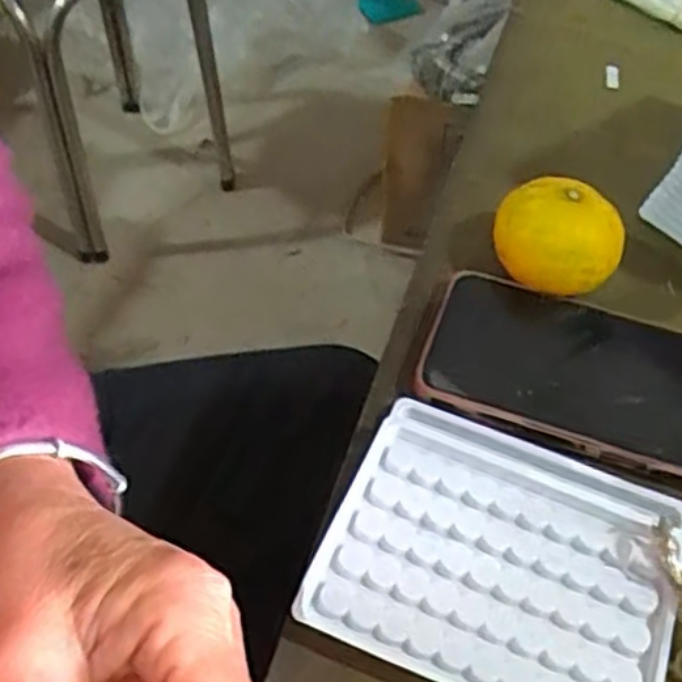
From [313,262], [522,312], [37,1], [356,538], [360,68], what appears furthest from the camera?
[360,68]

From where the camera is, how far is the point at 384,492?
342 mm

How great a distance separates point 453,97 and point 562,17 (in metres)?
0.626

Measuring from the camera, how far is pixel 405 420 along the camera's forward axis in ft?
1.186

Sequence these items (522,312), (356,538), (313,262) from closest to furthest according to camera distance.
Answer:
(356,538), (522,312), (313,262)

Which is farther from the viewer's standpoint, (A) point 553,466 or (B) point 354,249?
(B) point 354,249

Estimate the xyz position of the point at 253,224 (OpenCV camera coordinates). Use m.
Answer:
(-0.157, -0.211, 1.509)

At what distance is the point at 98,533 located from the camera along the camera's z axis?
0.249 m

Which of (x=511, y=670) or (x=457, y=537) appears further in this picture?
(x=457, y=537)

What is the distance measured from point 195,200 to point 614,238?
1.192 meters

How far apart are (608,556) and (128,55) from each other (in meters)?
1.502

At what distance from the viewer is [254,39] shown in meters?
1.581

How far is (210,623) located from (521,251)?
24.3cm

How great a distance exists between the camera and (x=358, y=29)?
1703 millimetres

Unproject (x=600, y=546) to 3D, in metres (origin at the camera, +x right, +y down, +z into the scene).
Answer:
(0.103, 0.082, 0.331)

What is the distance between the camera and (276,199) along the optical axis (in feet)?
5.024

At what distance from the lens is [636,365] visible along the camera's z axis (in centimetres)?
43.5

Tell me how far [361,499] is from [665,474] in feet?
0.432

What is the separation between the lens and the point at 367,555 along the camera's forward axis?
1.069 ft

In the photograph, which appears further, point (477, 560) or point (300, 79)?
point (300, 79)

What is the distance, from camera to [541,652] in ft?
0.997

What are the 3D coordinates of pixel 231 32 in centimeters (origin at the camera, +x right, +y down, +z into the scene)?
(-20.7, -58.4, 156.8)

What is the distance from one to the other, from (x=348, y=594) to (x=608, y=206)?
228 mm
